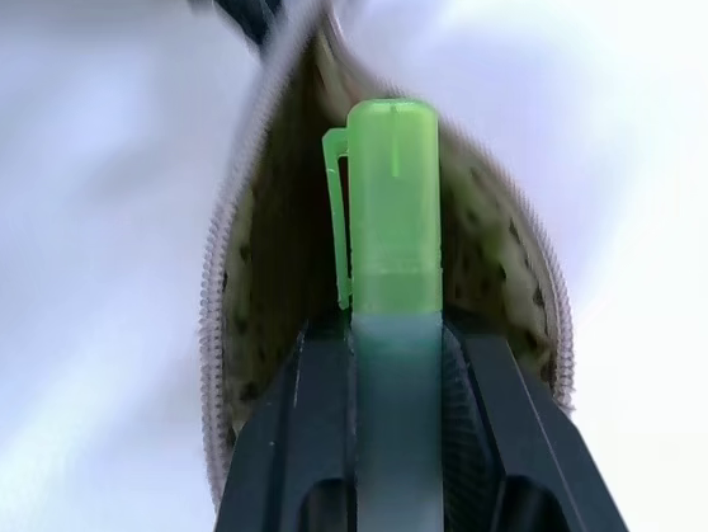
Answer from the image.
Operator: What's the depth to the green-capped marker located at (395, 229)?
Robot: about 3.3 in
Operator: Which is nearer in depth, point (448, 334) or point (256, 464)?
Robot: point (256, 464)
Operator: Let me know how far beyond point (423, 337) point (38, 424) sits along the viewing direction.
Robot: about 3.9 in
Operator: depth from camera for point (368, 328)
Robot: about 3.2 in
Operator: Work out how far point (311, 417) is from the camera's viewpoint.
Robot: about 2.5 in
